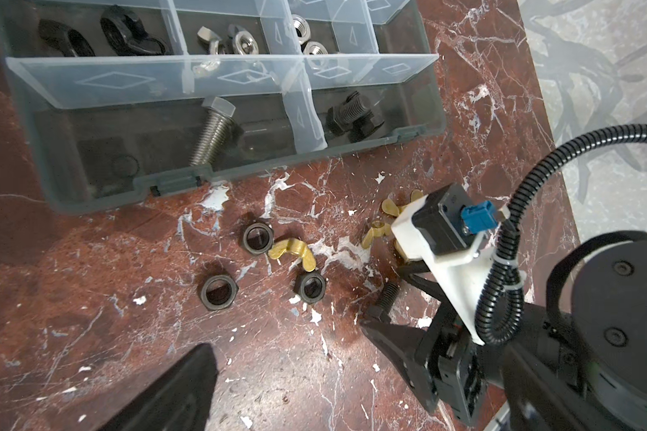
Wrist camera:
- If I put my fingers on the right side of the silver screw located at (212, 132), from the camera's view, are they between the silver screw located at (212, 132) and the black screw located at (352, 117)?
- yes
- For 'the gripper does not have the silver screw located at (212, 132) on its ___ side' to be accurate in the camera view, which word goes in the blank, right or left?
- right
